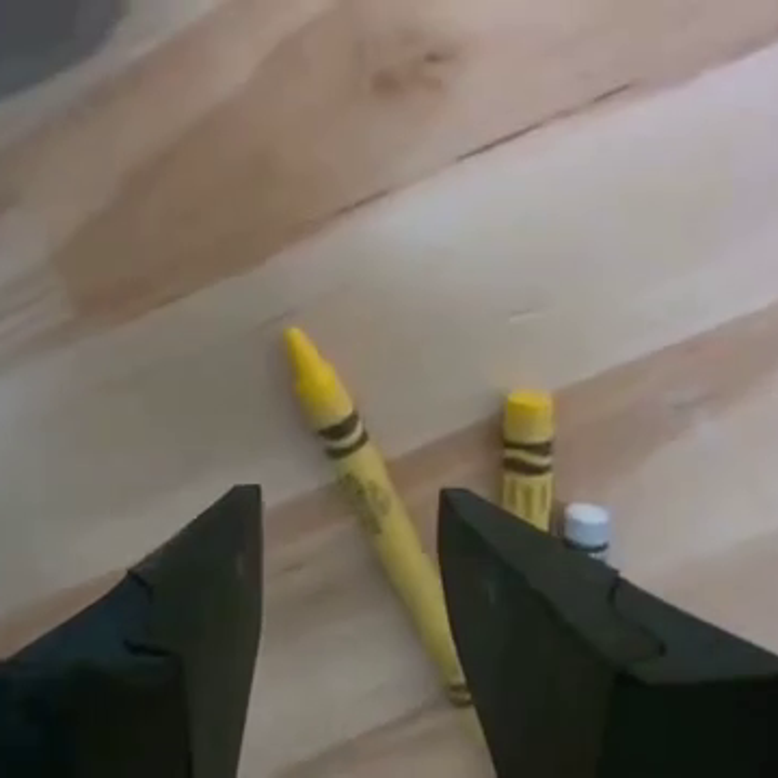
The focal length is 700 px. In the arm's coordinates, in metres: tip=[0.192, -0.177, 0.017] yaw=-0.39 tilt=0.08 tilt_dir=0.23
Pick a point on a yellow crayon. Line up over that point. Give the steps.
Yellow crayon: at (323, 396)
Where the gripper would land: (336, 462)
Offset right in the picture ≈ -0.003 m
Offset up in the picture ≈ 0.013 m
Picture right, in the arm's axes = (cos(yaw), sin(yaw)) = (cos(-0.39), sin(-0.39)) = (0.925, -0.380)
Picture up, in the arm's axes = (-sin(yaw), cos(yaw)) = (0.380, 0.925)
Move = offset right × picture right + offset up × picture up = -0.003 × (0.925, -0.380) + 0.013 × (0.380, 0.925) = (0.002, 0.013) m
Target = tip + move = (0.192, -0.177) + (0.002, 0.013) = (0.194, -0.164) m
Length of the move = √(0.002² + 0.013²) = 0.013 m
Lined up already (within 0.02 m)? 0.013 < 0.02, so yes
